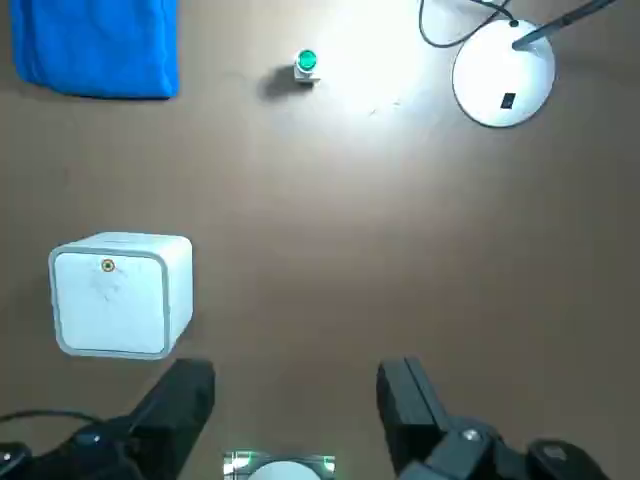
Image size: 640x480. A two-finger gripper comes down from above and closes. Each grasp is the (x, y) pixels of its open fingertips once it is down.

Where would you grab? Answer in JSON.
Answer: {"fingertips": [[307, 48], [308, 87]]}

